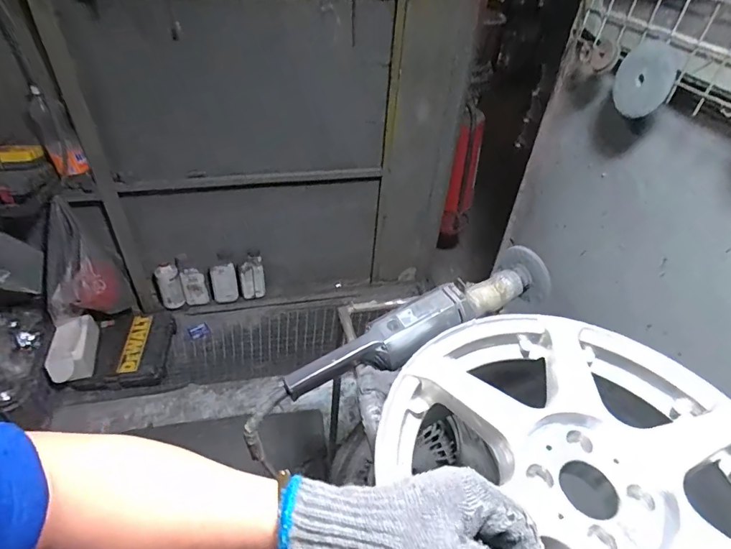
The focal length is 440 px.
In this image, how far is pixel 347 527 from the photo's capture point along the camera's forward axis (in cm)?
25.9

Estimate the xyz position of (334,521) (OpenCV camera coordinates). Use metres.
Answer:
(-0.019, 0.149, 0.262)

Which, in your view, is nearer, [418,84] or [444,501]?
[444,501]

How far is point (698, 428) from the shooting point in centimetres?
47.4

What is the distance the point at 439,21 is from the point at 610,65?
2.454 ft

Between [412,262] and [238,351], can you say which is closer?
[238,351]

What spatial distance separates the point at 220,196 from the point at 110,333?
603 millimetres

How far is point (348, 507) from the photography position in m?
0.27

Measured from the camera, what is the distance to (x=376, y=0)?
4.001 ft

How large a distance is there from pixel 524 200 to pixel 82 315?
1.41m

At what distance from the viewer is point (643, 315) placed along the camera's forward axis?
2.612ft

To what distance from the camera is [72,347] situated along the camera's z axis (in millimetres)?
1385

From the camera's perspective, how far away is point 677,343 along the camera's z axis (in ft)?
2.44

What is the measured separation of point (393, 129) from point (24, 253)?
123.1cm

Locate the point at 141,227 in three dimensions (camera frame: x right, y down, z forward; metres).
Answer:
(-0.778, -0.164, 1.514)

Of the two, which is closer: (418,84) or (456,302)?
(456,302)

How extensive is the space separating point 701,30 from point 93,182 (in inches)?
59.13

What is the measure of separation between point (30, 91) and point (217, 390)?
3.360ft

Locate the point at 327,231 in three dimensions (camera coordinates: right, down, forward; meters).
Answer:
(-0.158, -0.179, 1.790)

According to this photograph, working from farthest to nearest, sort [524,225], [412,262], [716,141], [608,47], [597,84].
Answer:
[412,262]
[524,225]
[597,84]
[608,47]
[716,141]

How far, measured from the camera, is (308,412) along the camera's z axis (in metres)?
1.44

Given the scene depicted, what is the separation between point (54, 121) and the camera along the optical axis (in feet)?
3.92

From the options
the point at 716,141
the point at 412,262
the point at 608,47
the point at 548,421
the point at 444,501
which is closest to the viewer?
the point at 444,501
